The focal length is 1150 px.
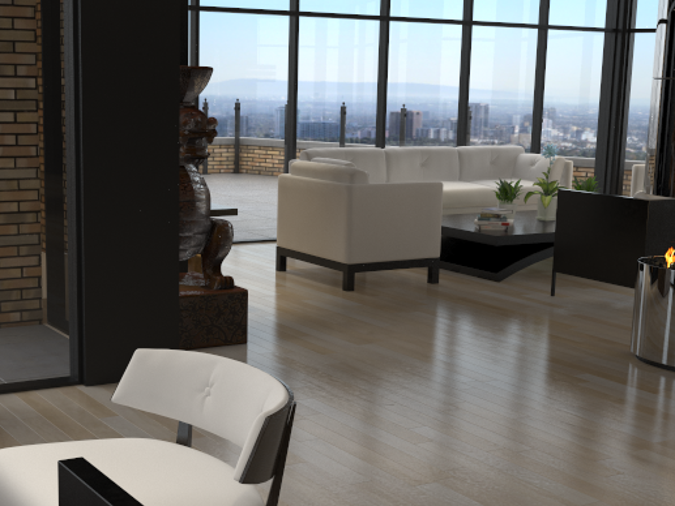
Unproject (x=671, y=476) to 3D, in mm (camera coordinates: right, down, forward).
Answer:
(1259, 847, 4382)

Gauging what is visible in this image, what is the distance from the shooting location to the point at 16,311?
5237 mm

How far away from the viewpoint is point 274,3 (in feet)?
33.7

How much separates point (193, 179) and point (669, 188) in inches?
97.3

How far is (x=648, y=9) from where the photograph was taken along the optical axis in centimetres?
1240

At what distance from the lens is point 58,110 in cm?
523

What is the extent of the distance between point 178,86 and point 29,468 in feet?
9.35

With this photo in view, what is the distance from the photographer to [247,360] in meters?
5.99

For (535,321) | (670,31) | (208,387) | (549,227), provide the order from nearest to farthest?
(208,387) → (670,31) → (535,321) → (549,227)

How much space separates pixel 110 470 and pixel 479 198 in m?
7.98

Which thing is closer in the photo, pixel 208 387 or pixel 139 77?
pixel 208 387

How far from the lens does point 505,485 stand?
4.21 m

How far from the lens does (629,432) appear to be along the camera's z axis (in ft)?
16.2

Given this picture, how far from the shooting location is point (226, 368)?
3.17 m

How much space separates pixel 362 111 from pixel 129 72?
5.78 m

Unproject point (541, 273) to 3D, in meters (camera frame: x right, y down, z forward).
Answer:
(1.59, 0.16, 9.12)

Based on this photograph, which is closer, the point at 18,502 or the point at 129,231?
the point at 18,502

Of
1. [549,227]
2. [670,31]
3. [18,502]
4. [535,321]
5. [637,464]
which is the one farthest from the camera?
[549,227]

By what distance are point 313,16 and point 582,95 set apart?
347cm

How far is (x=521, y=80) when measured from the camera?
470 inches

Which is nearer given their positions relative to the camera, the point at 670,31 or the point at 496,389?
the point at 496,389

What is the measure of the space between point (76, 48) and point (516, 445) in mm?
2597

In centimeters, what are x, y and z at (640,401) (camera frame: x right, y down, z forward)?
(141, 70, 544)
